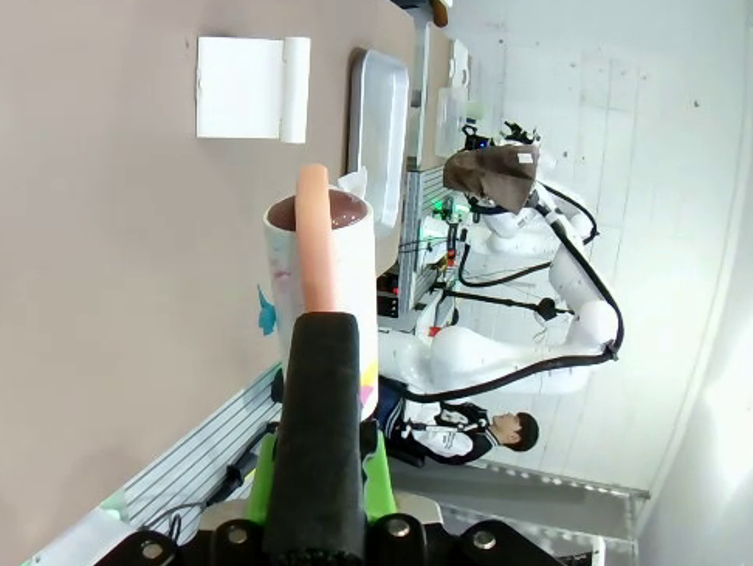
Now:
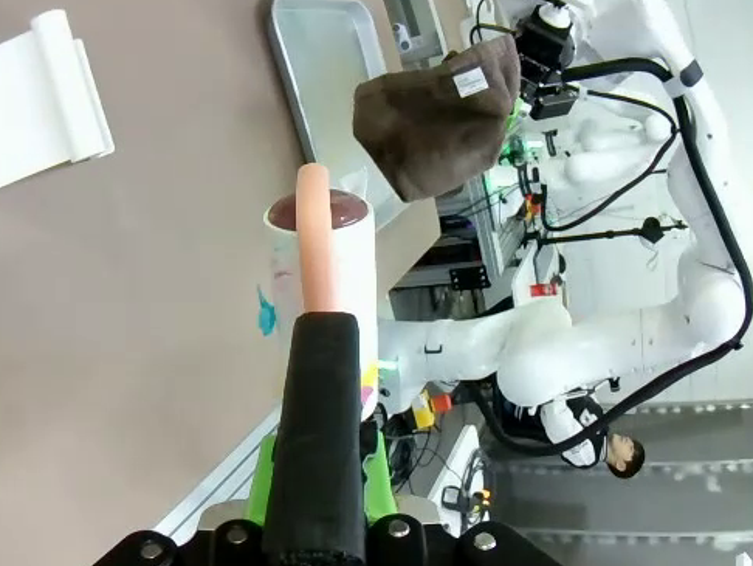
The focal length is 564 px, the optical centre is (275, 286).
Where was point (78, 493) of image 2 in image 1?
[183, 375]
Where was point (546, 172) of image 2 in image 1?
[472, 235]
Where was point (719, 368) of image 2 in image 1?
[573, 447]
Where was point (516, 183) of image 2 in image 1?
[445, 237]
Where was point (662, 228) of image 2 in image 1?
[556, 310]
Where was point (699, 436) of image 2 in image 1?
[542, 503]
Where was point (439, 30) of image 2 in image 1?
[424, 89]
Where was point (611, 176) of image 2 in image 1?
[529, 253]
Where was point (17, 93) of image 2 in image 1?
[257, 78]
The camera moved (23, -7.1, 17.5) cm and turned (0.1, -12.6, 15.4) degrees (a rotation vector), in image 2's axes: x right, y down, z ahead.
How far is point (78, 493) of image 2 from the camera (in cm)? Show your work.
In image 1: (183, 375)
Lens distortion: too large to triangulate
Depth ≈ 43.8 cm
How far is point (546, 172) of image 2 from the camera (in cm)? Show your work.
In image 1: (472, 235)
Lens distortion: too large to triangulate
Depth ≈ 187.5 cm
